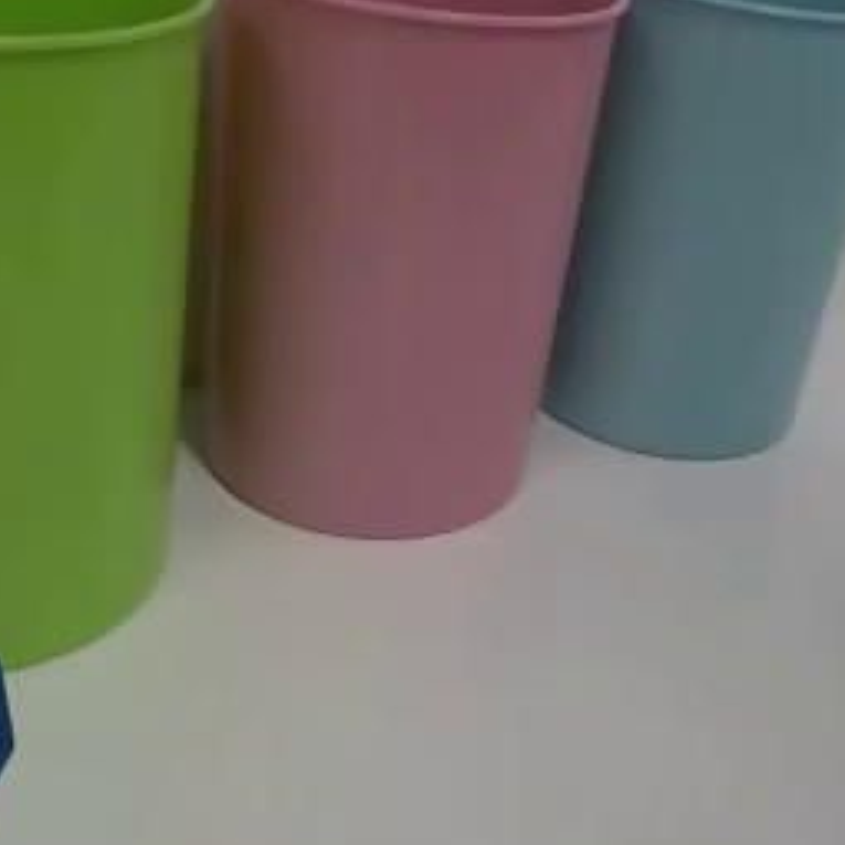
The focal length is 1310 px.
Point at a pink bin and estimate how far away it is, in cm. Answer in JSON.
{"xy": [395, 180], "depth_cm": 46.9}
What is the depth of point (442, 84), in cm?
45.5
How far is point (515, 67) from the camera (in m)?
0.463
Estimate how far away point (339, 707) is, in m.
0.440
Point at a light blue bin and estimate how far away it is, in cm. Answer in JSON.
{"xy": [733, 150], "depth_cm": 57.1}
